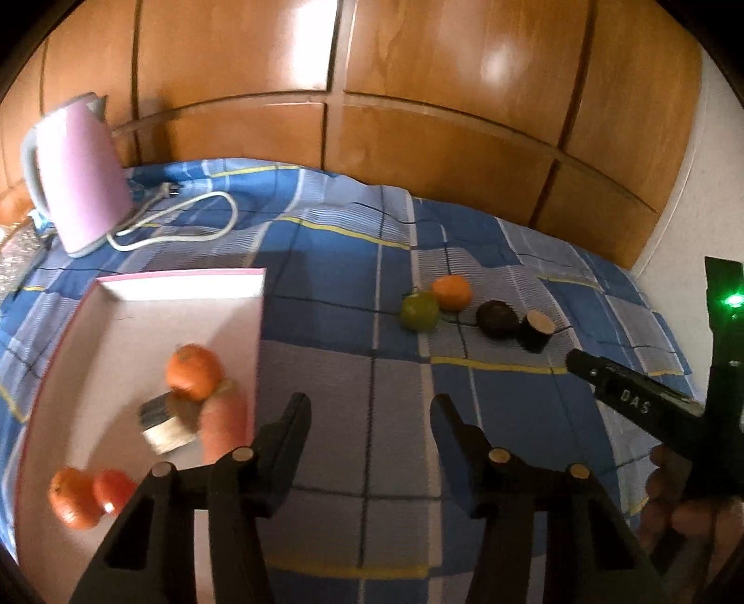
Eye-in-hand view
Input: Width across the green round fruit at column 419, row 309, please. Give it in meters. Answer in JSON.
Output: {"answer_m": 0.031}
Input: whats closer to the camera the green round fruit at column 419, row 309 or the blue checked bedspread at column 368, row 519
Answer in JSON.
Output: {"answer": "blue checked bedspread"}
